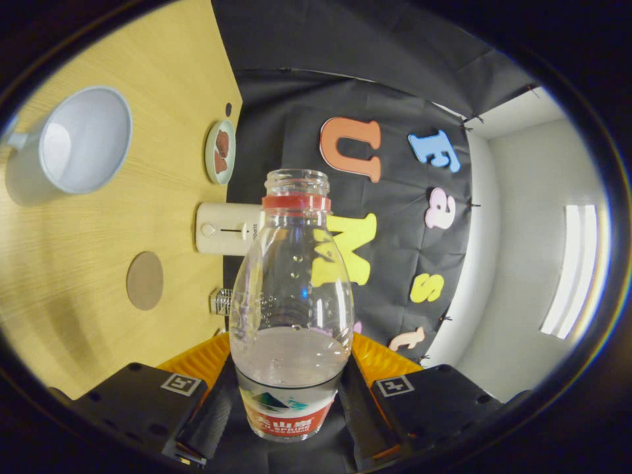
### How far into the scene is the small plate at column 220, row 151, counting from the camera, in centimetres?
About 51.8 cm.

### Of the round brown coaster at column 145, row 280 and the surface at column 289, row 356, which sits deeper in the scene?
Farther: the round brown coaster at column 145, row 280

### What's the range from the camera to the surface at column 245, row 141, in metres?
0.739 m or so.

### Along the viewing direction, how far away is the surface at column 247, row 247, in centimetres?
About 47.4 cm.

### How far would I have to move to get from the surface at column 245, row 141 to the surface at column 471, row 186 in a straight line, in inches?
My estimate is 53.6 in.

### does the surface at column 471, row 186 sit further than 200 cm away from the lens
No

